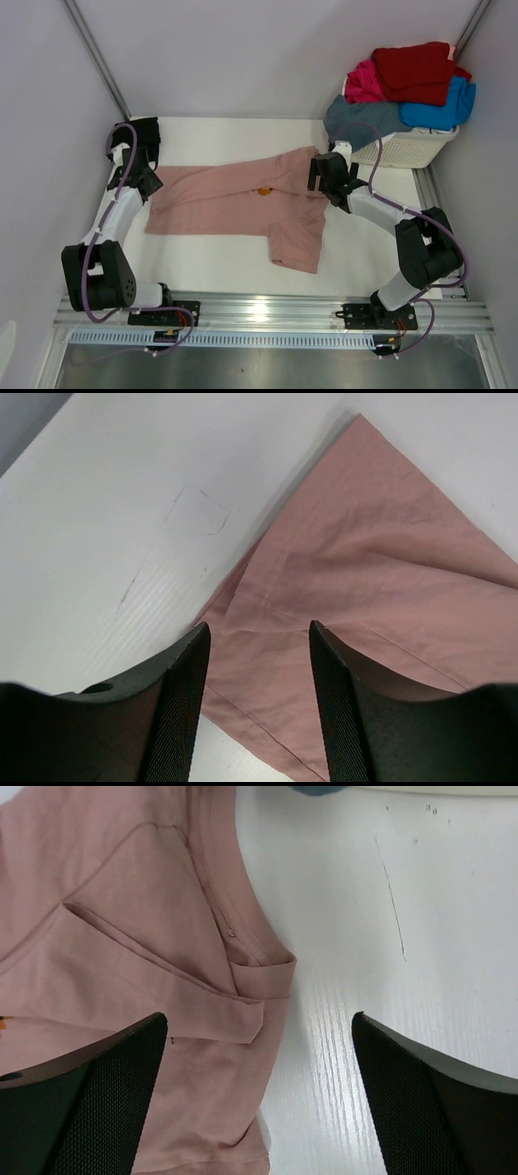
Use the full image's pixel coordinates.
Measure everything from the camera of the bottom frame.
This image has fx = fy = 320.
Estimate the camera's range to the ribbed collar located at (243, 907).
236 mm.

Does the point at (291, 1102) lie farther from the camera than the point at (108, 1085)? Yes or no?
Yes.

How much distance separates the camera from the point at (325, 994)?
231 mm.

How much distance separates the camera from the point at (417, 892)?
232 mm.

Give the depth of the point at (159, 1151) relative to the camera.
232 mm.

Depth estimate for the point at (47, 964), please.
236 mm.

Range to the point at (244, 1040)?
228 mm.

